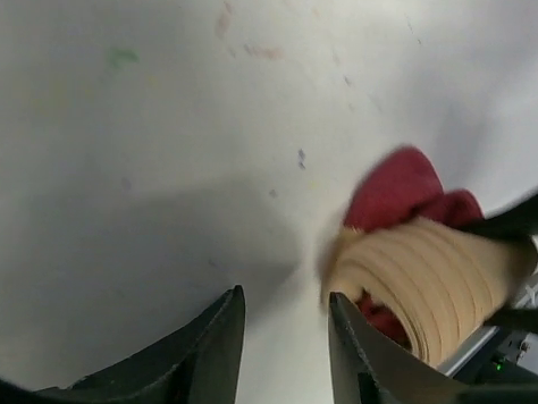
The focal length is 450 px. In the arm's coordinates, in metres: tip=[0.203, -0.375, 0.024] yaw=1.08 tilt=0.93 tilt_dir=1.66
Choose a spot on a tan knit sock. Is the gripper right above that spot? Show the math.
Tan knit sock: pixel (443, 278)
Where the gripper would land: (256, 286)
Offset right in the image ~ 0.045 m
Offset up in the image ~ 0.003 m
Image right, in the arm's axes = (cos(yaw), sin(yaw)) = (cos(1.08), sin(1.08)) = (0.471, 0.882)
Image up, in the arm's axes = (-sin(yaw), cos(yaw)) = (-0.882, 0.471)
Move = offset right * image right + offset up * image up = 0.045 * (0.471, 0.882) + 0.003 * (-0.882, 0.471) = (0.019, 0.041) m
Goal = tip + move = (0.203, -0.375) + (0.019, 0.041) = (0.222, -0.334) m
Length of the move = sqrt(0.019**2 + 0.041**2) = 0.045 m
Lined up (within 0.02 m)? 0.045 >= 0.02, so no
